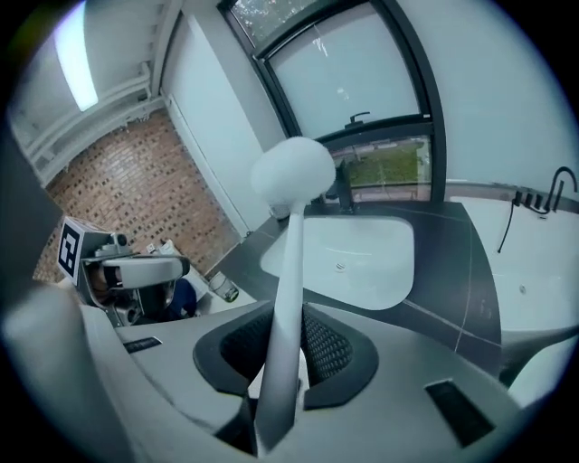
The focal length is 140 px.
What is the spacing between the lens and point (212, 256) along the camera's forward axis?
2615 millimetres

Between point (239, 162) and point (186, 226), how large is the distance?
1806mm

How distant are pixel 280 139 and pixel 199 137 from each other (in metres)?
1.388

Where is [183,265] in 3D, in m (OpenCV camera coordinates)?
(-0.141, 0.044, 0.155)

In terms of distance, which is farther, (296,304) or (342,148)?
(342,148)

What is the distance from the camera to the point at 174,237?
206.7 cm

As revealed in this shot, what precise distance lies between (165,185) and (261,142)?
2206 millimetres

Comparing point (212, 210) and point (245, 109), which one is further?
point (212, 210)

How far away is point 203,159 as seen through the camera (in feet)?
6.177

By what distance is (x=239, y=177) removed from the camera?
4.830 feet

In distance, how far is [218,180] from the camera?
78.09 inches

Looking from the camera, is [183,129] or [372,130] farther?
[183,129]

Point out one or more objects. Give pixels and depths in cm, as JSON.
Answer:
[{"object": "handle", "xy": [284, 307], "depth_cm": 9.7}]

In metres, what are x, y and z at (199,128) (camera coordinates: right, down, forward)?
(-1.167, -1.366, 1.348)

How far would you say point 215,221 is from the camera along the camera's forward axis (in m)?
2.609

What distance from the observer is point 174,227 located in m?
2.058

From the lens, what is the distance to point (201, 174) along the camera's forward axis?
230.7cm

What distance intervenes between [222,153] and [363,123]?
1.446 meters
